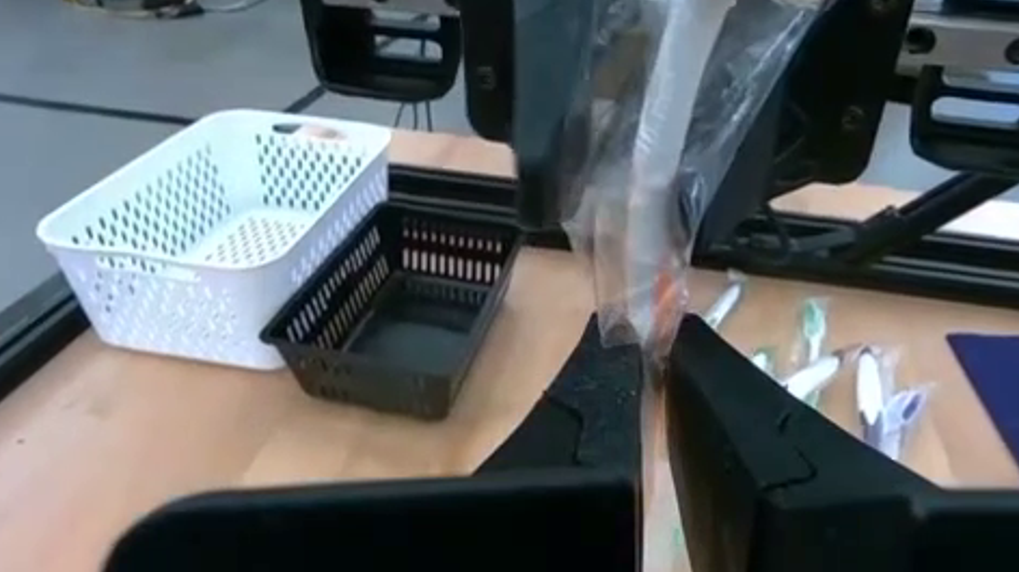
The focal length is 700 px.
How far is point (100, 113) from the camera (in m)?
2.647
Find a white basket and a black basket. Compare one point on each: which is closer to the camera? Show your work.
White basket: pixel (195, 238), depth ~ 51.5 cm
Black basket: pixel (376, 331), depth ~ 45.9 cm
Comparison: 45.9 < 51.5
Answer: black basket
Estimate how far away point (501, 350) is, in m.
0.447
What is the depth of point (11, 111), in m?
2.618
